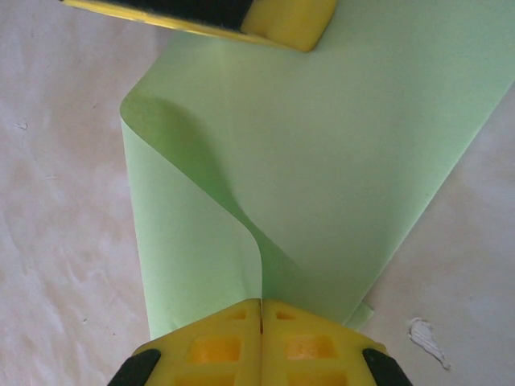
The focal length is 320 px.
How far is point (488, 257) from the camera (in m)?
0.07
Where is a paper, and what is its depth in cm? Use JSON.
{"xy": [323, 150], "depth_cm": 8.8}
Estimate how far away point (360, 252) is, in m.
0.08
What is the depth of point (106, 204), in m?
0.12
